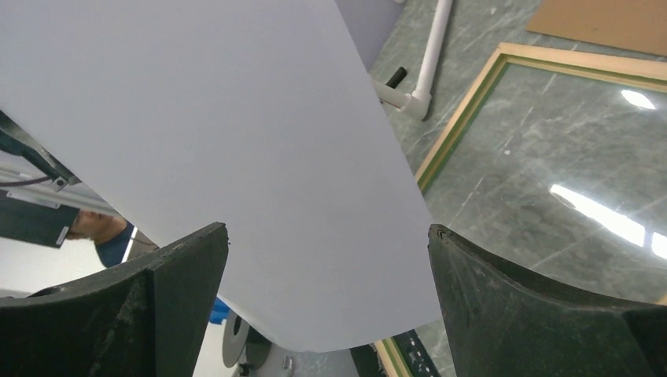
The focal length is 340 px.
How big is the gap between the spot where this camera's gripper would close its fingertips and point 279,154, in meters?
0.12

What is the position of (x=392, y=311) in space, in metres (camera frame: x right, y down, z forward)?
(0.049, 0.116, 0.317)

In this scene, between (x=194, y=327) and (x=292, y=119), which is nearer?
(x=194, y=327)

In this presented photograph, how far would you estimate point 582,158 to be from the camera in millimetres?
340

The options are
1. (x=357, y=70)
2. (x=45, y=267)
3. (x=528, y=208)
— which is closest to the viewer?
(x=357, y=70)

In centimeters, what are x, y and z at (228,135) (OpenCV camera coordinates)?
(-8.0, -3.7, 24.6)

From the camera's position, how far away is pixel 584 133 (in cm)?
34.6

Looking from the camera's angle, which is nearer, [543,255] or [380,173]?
[380,173]

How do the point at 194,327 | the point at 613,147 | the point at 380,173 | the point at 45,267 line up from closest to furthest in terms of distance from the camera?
the point at 194,327 < the point at 380,173 < the point at 613,147 < the point at 45,267

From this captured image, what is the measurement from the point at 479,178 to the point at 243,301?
322 millimetres

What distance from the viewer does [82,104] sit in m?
0.24

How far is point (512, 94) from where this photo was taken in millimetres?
443

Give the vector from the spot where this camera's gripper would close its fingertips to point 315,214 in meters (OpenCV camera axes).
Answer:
(-0.014, 0.003, 0.123)

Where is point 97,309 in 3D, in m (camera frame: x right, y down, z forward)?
(-0.050, 0.025, 0.070)

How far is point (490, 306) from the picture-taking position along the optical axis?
0.289ft

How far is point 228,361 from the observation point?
2.759ft

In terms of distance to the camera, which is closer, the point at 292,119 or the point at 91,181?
the point at 292,119

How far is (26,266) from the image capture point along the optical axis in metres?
2.83

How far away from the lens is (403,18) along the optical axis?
78.7 centimetres

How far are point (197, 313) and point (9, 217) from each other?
44.32 inches

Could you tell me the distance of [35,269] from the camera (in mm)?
2839

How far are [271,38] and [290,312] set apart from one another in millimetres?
236

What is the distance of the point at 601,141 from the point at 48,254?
3.93 meters

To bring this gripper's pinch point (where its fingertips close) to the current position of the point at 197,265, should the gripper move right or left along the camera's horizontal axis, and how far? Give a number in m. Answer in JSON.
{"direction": "left", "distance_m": 0.044}

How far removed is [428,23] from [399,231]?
1.849ft

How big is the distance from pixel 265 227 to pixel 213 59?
131 millimetres

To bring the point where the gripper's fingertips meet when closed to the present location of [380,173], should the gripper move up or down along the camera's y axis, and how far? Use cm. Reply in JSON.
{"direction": "up", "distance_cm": 2.8}
